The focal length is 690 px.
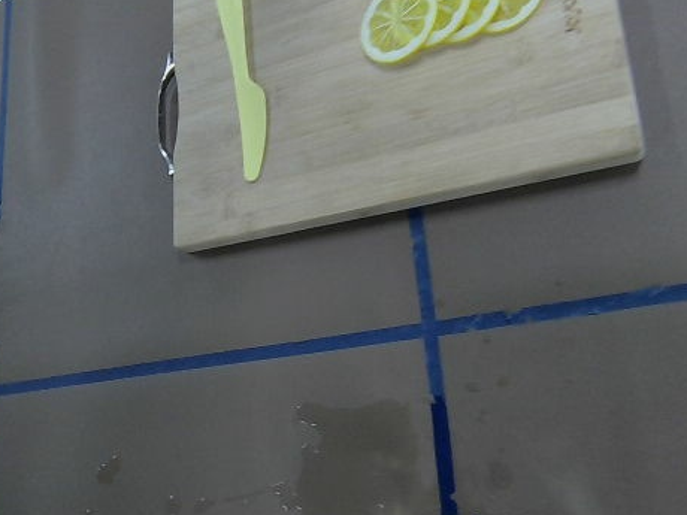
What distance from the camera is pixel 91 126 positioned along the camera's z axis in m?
0.609

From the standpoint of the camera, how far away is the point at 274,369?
48.5 centimetres

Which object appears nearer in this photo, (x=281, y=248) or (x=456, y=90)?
(x=456, y=90)

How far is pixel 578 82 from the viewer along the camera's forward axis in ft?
1.403

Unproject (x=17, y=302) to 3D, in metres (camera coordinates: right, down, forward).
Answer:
(-0.288, 0.040, 0.598)

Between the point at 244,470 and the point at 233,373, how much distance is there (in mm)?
68

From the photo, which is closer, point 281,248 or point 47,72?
point 281,248

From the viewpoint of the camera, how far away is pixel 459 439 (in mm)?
425

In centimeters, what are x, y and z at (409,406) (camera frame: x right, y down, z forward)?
(4.2, 9.5, 44.1)

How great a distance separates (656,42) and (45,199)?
50.0 cm

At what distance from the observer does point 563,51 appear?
0.436 metres

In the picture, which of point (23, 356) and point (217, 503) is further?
point (23, 356)

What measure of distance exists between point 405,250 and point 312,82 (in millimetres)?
143

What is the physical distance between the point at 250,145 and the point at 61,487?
0.307m

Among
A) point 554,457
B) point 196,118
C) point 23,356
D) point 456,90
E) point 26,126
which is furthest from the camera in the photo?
point 26,126

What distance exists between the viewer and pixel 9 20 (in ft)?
2.259

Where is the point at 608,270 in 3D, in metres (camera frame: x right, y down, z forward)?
(0.156, 0.008, 0.413)

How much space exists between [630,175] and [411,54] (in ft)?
0.529

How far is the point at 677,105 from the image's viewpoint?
1.374 feet

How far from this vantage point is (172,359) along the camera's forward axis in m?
0.521

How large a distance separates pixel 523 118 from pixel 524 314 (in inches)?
4.79

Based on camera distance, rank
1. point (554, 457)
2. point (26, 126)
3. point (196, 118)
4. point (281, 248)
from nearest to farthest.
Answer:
point (554, 457) < point (281, 248) < point (196, 118) < point (26, 126)

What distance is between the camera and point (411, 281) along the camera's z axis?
45.9 cm
